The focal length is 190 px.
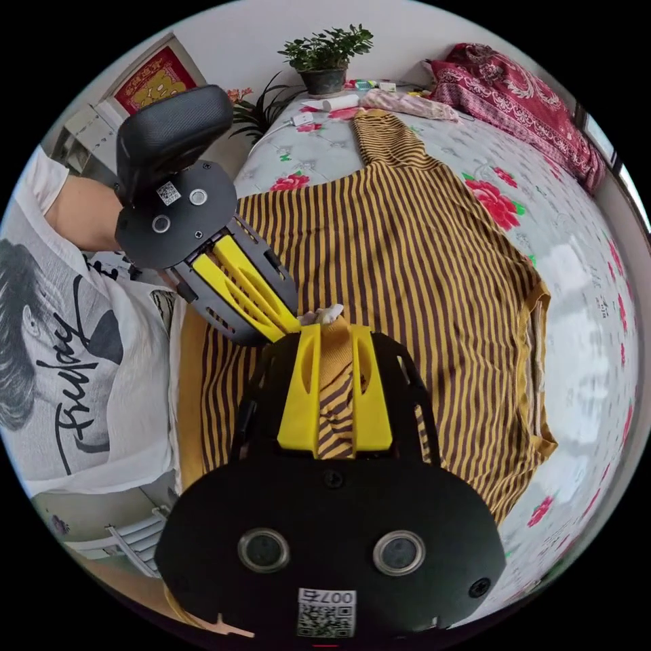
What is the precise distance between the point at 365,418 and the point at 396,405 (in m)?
0.014

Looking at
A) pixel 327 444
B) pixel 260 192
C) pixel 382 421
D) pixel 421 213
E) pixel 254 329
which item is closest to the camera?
pixel 382 421

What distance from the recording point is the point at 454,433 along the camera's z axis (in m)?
0.151

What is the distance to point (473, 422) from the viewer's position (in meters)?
0.150

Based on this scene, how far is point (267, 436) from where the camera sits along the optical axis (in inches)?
2.39

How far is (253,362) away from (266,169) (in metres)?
0.367

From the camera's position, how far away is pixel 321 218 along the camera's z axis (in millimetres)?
222

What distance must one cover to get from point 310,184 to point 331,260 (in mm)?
168

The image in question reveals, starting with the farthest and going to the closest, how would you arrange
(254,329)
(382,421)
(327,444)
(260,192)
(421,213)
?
1. (260,192)
2. (421,213)
3. (327,444)
4. (254,329)
5. (382,421)

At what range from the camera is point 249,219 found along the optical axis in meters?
0.235

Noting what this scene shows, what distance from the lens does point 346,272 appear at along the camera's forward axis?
0.202 m

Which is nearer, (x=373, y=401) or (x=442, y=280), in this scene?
(x=373, y=401)

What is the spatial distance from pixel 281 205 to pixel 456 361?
29.6 cm

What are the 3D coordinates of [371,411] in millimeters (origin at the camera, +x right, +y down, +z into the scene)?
(17, 30, 68)

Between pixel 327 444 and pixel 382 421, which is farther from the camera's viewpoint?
pixel 327 444

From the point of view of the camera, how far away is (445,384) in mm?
160

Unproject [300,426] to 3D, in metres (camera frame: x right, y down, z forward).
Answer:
(-0.010, 0.034, 0.065)

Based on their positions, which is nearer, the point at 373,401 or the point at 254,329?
the point at 373,401

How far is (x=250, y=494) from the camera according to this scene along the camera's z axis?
3.9 centimetres

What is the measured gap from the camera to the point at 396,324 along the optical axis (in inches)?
7.18

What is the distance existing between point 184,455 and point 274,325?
235mm

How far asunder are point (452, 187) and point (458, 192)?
13mm

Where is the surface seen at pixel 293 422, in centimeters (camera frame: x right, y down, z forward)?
(-1.3, 3.3, 6.6)
